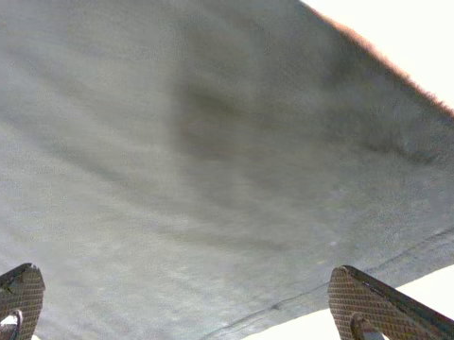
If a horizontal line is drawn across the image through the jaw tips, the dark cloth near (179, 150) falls above it.
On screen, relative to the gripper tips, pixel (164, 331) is lower.
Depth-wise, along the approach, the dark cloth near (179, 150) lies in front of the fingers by 9.6 cm.
